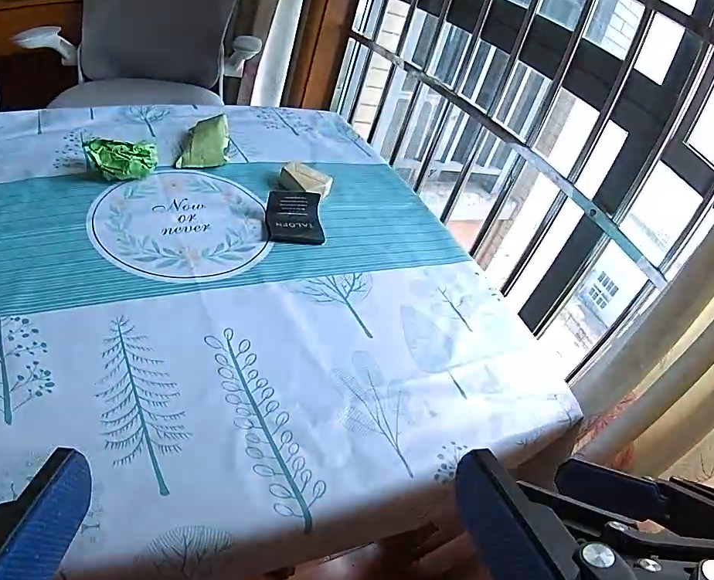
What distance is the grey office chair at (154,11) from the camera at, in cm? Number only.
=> 105.2
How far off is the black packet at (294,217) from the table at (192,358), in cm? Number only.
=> 22.1
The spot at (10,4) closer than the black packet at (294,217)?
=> nope
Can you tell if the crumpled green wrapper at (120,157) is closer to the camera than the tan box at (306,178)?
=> yep
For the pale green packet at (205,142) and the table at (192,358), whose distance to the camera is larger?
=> pale green packet
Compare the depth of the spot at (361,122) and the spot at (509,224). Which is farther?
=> spot at (361,122)
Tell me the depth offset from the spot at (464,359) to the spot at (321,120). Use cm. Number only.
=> 33.4
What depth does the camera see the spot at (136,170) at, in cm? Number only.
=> 48.4
